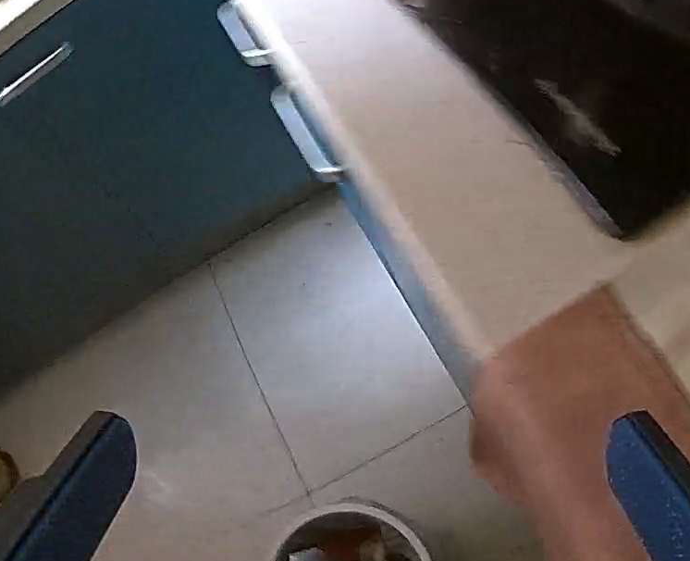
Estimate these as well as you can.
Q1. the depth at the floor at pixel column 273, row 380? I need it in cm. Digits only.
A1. 113.7

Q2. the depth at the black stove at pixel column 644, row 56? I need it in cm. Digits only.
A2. 30.3

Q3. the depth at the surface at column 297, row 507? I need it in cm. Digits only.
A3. 101.4

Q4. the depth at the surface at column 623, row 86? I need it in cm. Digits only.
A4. 29.8

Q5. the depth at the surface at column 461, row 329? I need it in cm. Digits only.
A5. 27.0

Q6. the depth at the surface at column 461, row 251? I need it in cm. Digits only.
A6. 28.4

